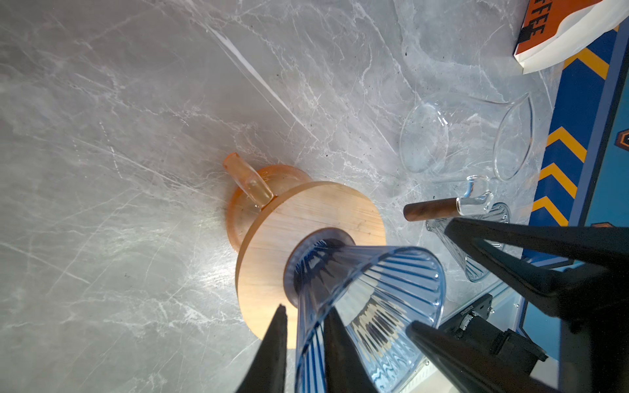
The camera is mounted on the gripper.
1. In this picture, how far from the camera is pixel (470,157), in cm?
The depth is 38.3 cm.
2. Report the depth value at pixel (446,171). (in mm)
It's roughly 364 mm from the lens.
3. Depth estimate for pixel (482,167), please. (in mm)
Around 404 mm.
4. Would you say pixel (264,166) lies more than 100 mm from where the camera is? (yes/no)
yes
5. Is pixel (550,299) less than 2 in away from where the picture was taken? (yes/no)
no
